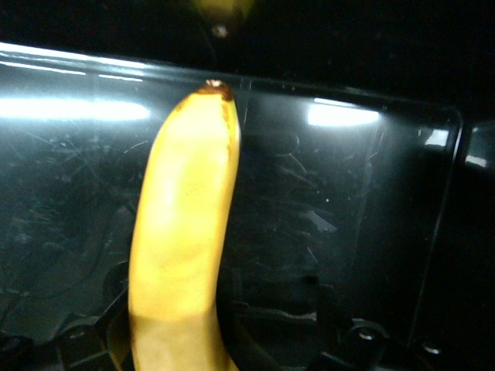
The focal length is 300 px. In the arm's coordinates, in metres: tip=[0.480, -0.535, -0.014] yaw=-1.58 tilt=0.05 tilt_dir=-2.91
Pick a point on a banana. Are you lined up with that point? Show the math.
Banana: at (193, 161)
Going straight down, the gripper lands at: (231, 302)
Offset right in the picture ≈ -0.009 m
Offset up in the picture ≈ 0.079 m
Picture right, in the arm's axes = (cos(yaw), sin(yaw)) = (cos(-1.58), sin(-1.58)) = (-0.009, -1.000)
Picture up, in the arm's axes = (-sin(yaw), cos(yaw)) = (1.000, -0.009)
Move = offset right × picture right + offset up × picture up = -0.009 × (-0.009, -1.000) + 0.079 × (1.000, -0.009) = (0.079, 0.008) m
New position = tip + move = (0.480, -0.535) + (0.079, 0.008) = (0.559, -0.527) m
Distance to move = √(0.079² + 0.008²) = 0.079 m
Lined up (within 0.02 m)? 0.079 ≥ 0.02, so no
